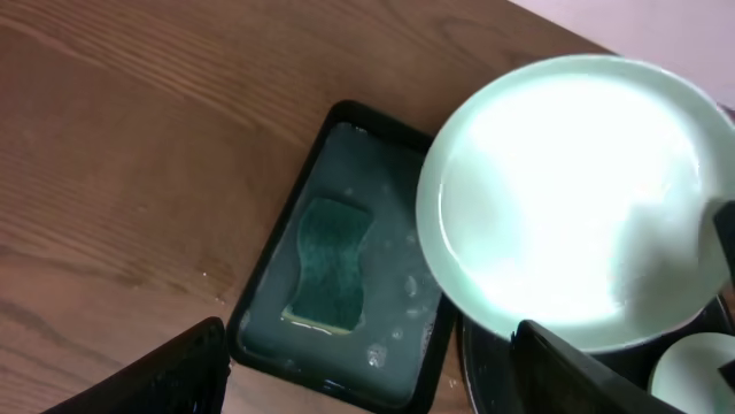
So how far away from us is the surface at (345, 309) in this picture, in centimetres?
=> approx. 34.2 cm
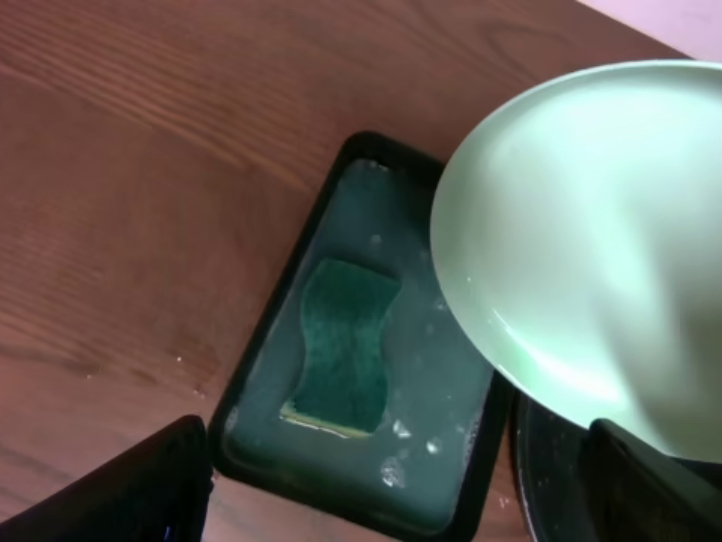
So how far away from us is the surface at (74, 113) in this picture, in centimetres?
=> approx. 39.7 cm
